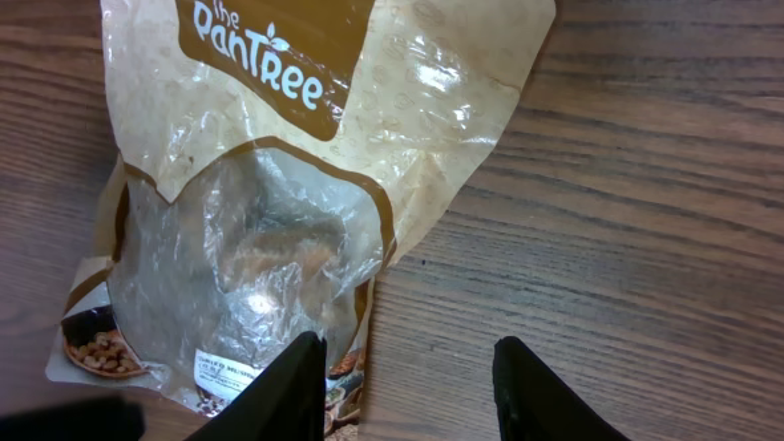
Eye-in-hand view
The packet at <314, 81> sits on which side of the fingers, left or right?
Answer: Left.
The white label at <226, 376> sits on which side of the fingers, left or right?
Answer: Left.
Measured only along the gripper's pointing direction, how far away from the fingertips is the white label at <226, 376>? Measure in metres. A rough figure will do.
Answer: 0.05 m.
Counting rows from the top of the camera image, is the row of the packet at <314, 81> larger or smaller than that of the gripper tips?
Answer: Smaller.
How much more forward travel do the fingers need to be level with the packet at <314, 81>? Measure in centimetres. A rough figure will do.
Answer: 6 cm.
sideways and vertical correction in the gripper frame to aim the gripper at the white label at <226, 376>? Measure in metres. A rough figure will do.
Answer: Left 0.08 m / down 0.06 m.
